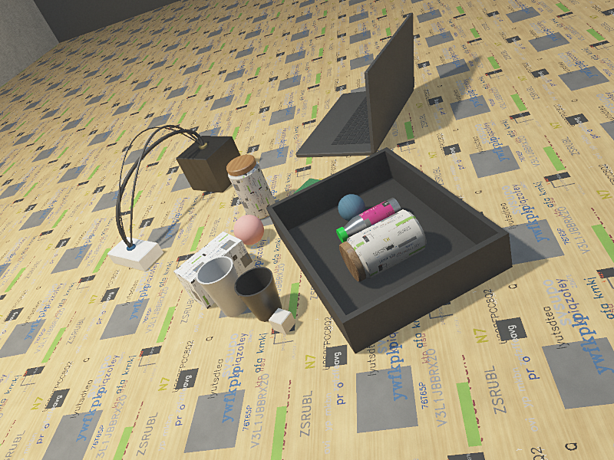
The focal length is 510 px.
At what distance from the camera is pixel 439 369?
0.737 m

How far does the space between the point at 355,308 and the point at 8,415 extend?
0.681 meters

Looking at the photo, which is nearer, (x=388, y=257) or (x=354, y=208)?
(x=388, y=257)

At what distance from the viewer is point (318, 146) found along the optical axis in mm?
1362

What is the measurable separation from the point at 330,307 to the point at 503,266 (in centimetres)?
29.2

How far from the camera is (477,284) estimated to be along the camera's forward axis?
0.832 m

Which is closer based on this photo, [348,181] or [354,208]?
[354,208]

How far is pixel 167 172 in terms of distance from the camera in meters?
1.569

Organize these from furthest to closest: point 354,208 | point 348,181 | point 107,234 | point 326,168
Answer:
1. point 107,234
2. point 326,168
3. point 348,181
4. point 354,208

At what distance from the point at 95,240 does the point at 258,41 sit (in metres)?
1.430

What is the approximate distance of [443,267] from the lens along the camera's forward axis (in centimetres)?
78.6

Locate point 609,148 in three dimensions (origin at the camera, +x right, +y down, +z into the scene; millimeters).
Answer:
(595, -161, 1000)

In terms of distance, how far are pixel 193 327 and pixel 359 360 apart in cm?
35.1

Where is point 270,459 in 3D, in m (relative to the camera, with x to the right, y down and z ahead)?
(-0.051, 0.322, 0.711)

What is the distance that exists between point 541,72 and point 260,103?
2.937 feet

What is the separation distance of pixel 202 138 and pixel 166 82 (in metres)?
1.105

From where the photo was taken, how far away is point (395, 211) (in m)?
1.006

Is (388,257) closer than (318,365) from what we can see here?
No

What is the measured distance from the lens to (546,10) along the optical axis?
161.8 cm

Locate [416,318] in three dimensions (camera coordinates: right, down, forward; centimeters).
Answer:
(17.6, 14.3, 81.8)

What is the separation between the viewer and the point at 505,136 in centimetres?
114.5

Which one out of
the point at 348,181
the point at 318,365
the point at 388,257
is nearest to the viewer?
the point at 318,365

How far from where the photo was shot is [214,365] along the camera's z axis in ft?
2.897
